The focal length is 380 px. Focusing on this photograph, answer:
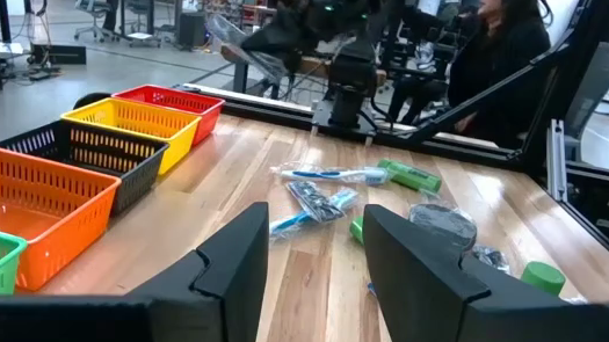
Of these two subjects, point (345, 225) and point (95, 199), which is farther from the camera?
point (345, 225)

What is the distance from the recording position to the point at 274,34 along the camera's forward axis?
0.503 metres

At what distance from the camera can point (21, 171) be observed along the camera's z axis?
0.355 m

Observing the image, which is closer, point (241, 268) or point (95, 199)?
point (241, 268)

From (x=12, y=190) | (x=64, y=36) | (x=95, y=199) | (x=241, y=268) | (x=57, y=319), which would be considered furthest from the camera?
(x=64, y=36)

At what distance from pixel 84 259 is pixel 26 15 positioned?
4789mm

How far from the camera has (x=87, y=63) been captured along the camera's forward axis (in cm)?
408.9

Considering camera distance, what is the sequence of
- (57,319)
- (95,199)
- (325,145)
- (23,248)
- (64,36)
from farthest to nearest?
(64,36) → (325,145) → (95,199) → (23,248) → (57,319)

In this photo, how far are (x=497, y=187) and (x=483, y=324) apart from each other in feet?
2.243

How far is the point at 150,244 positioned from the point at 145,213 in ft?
0.184

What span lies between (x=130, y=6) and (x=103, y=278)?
182.80 inches

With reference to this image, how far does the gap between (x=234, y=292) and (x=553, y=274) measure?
0.871 feet

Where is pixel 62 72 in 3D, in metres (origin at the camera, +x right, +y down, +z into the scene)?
(-2.549, -1.035, 3.767)

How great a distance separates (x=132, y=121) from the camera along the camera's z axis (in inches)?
22.21

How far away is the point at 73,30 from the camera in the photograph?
13.849 feet

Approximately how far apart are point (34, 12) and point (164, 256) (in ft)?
15.895

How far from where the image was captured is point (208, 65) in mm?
4086

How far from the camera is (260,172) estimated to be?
0.549 meters

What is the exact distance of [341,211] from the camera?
0.462 m

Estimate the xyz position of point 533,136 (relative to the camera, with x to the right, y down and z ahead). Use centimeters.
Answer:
(43.3, -6.6, 73.2)

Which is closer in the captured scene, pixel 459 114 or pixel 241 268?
pixel 241 268

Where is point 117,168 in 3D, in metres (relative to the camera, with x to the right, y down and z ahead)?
(-0.237, -0.003, 0.464)

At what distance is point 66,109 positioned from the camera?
9.778ft
